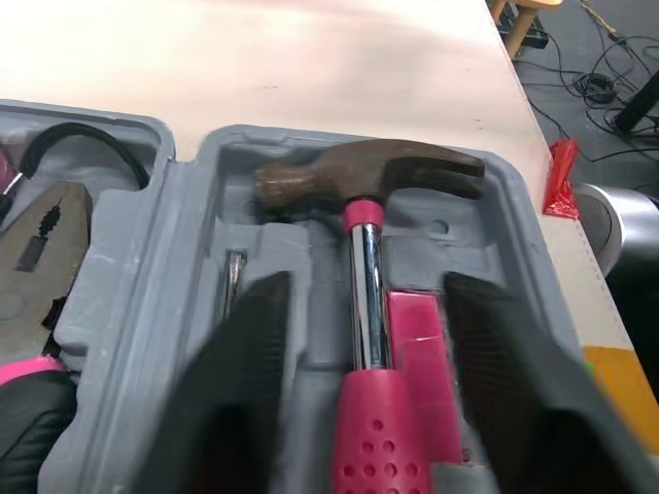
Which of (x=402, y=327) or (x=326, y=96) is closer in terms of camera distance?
(x=402, y=327)

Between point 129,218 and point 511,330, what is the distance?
112 millimetres

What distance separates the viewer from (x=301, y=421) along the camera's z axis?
4.12 inches

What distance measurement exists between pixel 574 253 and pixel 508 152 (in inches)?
2.19

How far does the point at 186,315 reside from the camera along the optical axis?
111 mm

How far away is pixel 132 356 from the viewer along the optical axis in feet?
0.333

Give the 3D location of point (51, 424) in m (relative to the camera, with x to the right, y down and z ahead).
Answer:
(-0.065, 0.041, 0.093)

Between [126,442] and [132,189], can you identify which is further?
[132,189]

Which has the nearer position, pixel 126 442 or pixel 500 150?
pixel 126 442

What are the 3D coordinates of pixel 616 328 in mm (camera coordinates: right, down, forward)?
(102, 30, 145)

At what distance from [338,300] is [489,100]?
14.8 centimetres

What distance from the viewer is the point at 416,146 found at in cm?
14.2

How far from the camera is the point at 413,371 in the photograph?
0.109m

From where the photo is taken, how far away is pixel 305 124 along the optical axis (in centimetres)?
18.2

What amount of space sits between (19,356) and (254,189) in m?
0.081

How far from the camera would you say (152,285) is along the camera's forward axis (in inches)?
4.47

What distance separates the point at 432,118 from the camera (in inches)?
7.67
